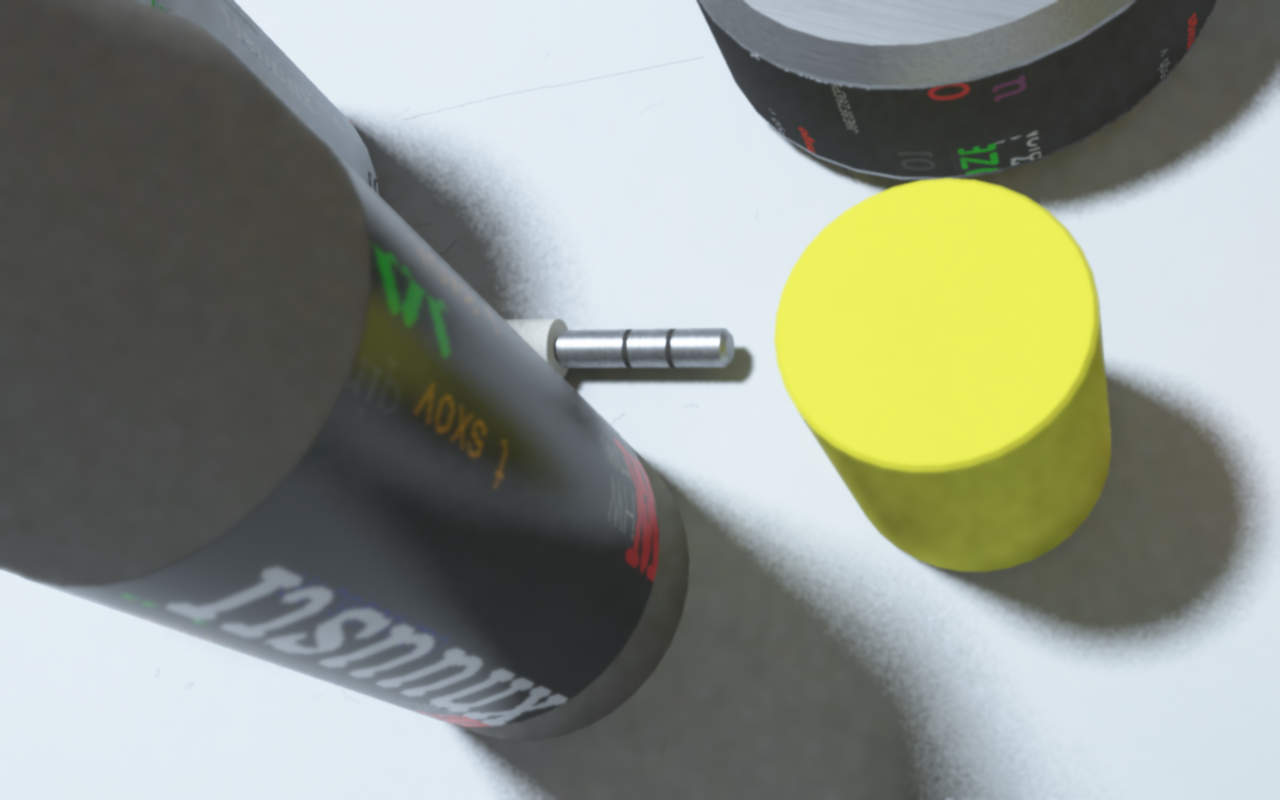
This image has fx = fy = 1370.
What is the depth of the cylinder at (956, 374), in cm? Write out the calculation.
Physical span ≈ 3.7 cm
Edge pixels: (786, 390), (1104, 362)
Apparent span = sqrt((1104 - 786)^2 + (390 - 362)^2) = 319 px
Depth = focal length * physical span / apparent span = 1370 * 3.7 / 319 = 15.9 cm
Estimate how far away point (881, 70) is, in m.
0.195
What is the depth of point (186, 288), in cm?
10.6
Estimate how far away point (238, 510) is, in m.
0.120
